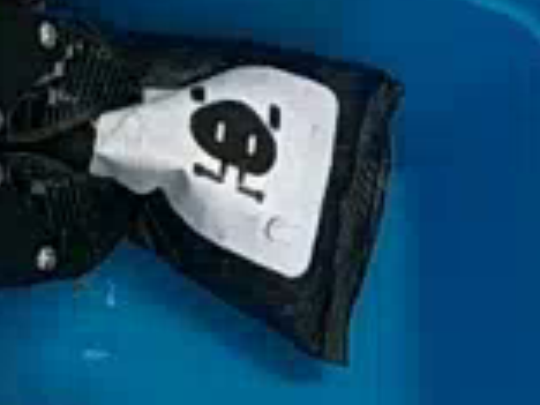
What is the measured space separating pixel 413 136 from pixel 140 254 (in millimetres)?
106

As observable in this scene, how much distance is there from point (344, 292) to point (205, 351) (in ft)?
0.139

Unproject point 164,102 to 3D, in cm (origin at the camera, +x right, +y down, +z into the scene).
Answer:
(-2.7, -2.6, 19.9)

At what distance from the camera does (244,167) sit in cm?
20.7

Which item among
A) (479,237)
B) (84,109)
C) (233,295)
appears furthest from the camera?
(479,237)

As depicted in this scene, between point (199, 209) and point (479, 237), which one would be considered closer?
point (199, 209)

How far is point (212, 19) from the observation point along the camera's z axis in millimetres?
220

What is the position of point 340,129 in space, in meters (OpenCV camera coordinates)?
(0.022, -0.022, 0.225)

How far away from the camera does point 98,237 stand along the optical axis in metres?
0.184

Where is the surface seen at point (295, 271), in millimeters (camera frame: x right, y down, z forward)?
(8, 19, 211)

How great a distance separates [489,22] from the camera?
221 millimetres

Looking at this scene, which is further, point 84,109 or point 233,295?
point 233,295

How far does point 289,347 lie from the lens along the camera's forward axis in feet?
0.761

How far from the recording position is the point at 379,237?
0.259 metres

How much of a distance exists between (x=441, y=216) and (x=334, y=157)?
54 mm

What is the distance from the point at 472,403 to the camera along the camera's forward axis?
22.5cm

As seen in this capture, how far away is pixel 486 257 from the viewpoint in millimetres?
232

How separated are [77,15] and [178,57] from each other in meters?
0.033

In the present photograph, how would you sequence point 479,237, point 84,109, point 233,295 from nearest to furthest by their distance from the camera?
point 84,109, point 233,295, point 479,237

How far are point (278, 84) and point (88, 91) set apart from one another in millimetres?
58

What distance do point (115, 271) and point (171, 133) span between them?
0.045 metres

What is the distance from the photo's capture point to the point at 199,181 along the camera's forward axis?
0.200m
